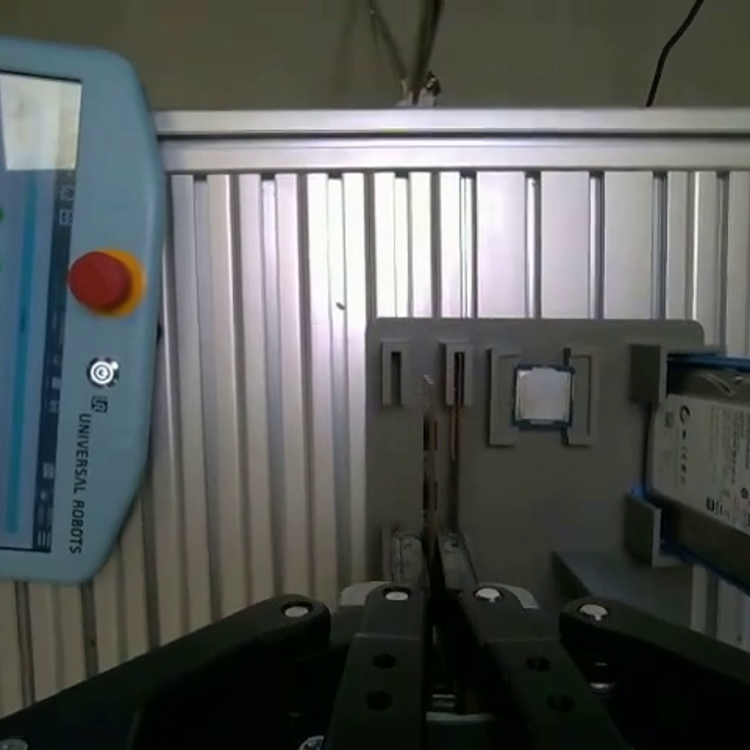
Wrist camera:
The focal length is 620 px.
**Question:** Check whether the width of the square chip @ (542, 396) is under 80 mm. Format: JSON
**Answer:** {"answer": true}

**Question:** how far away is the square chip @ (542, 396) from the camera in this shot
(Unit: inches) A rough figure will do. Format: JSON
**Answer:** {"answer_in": 14}

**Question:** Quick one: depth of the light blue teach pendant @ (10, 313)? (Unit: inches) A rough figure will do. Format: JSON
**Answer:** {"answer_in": 13}

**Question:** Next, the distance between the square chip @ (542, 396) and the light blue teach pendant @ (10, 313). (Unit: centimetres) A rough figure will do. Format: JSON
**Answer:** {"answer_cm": 30}

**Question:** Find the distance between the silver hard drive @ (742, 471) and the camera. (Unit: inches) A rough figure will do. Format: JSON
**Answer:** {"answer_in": 11}

